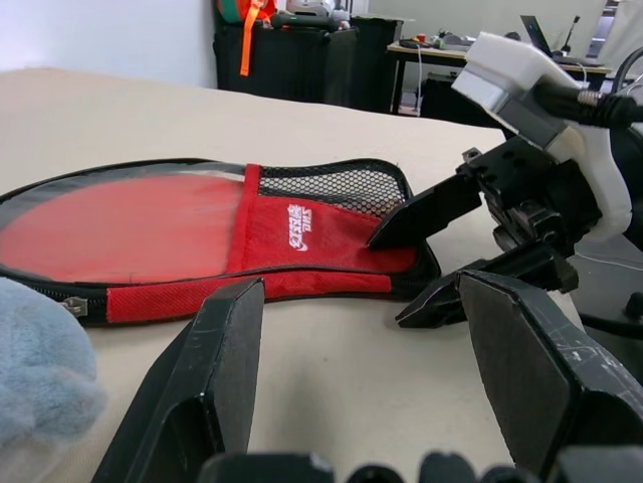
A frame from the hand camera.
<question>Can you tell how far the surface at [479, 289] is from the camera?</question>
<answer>9.6 centimeters</answer>
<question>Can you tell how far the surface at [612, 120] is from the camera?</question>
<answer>12.4 centimeters</answer>
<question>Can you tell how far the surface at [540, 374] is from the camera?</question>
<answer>6.7 centimeters</answer>
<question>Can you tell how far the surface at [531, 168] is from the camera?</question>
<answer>17.9 centimeters</answer>
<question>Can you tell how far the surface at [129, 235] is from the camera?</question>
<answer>22.9 centimeters</answer>
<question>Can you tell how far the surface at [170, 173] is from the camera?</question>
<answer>30.2 centimeters</answer>
